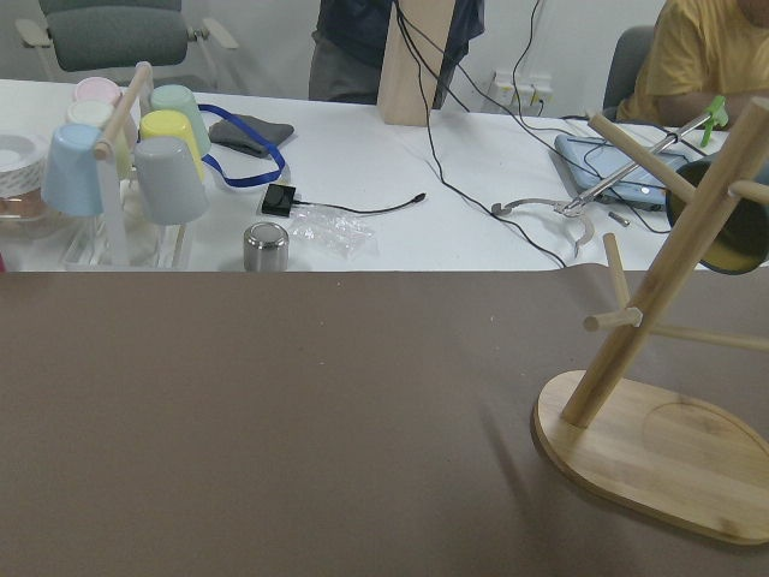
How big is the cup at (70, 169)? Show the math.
Real size ≈ 9.5 cm
Endpoints: (69, 124), (72, 214)
Size in pixels = √((72 − 69)² + (214 − 124)²) = 90 px
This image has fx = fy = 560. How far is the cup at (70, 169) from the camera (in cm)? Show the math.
Depth = focal length × real size ÷ size in pixels = 560 × 9.5 ÷ 90 = 59.1 cm
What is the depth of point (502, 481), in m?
0.43
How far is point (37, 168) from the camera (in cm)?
63.8
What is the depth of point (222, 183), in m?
0.89
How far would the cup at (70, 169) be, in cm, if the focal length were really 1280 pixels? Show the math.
Depth = focal length × real size ÷ size in pixels = 1280 × 9.5 ÷ 90 = 135.1 cm
